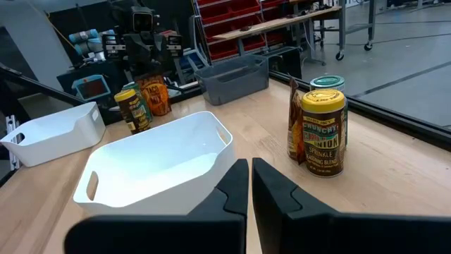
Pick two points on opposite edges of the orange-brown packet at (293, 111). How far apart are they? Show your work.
Actual span ≈ 12.0 cm
Opposite edges: (291, 77), (296, 160)
Span in the image = sqrt((296 - 291)^2 + (160 - 77)^2) = 83 px
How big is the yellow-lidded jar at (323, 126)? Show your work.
Actual span ≈ 11.4 cm
Opposite edges: (323, 90), (325, 176)
Span in the image = sqrt((325 - 323)^2 + (176 - 90)^2) = 86 px
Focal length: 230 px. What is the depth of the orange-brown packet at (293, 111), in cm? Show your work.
Depth = focal length * actual span / span in the image = 230 * 12.0 / 83 = 33.3 cm
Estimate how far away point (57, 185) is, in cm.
44.2
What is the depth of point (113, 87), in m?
2.55
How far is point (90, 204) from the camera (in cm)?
24.0
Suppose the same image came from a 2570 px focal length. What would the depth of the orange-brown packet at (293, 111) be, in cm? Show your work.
Depth = focal length * actual span / span in the image = 2570 * 12.0 / 83 = 371.6 cm
